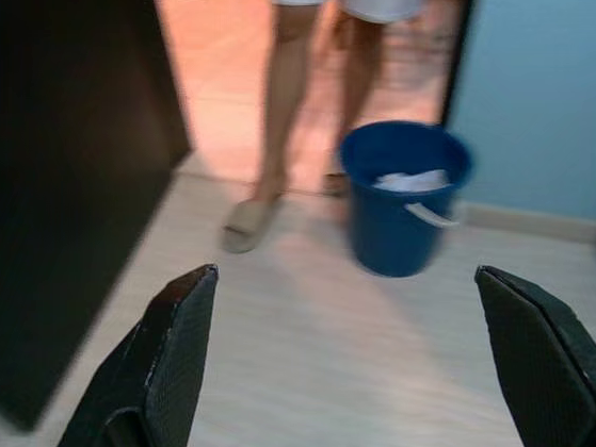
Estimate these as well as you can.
Of the two, point (171, 359) and point (438, 414), which is closest to the camera?
Answer: Point (171, 359) is the nearer one.
Please give distance of point (359, 340) from point (496, 81). [mm]
Answer: Roughly 588 mm.
Can you tell how far point (218, 238) is from the camera? [mm]
Answer: That's 1088 mm.
Distance of point (171, 359) relative to point (218, 238)? [mm]
Answer: Straight line: 1026 mm.
